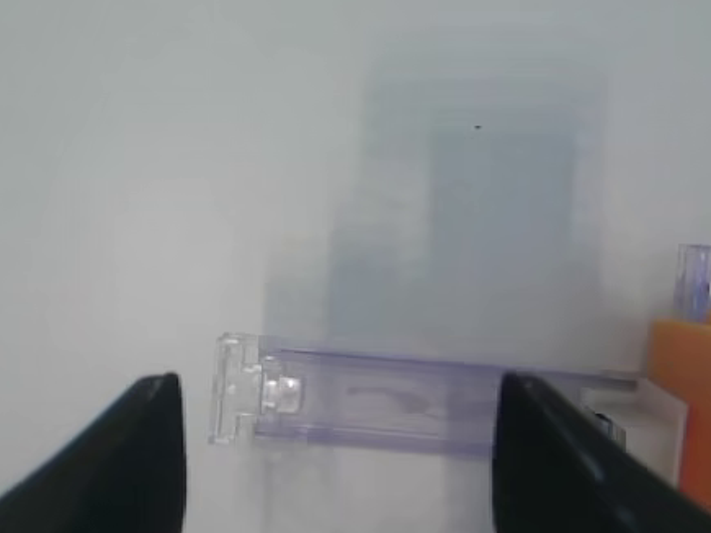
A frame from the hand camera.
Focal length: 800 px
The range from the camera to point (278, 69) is 29 centimeters.
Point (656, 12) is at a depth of 29 centimeters.
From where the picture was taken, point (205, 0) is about 28 centimeters away.
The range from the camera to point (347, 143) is 29 centimeters.
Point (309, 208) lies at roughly 29 centimeters from the camera.
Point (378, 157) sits 29 centimeters from the camera.
